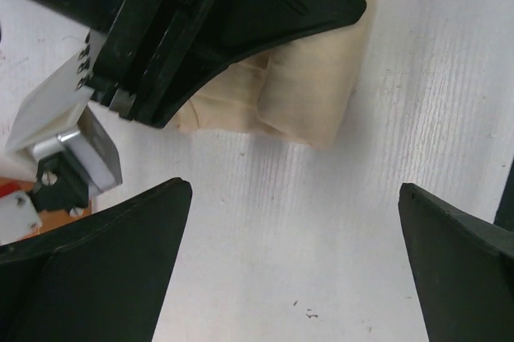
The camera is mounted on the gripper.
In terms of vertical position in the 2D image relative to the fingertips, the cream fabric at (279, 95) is further up.
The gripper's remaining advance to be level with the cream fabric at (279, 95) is 0.06 m.
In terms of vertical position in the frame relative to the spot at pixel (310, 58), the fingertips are further down.
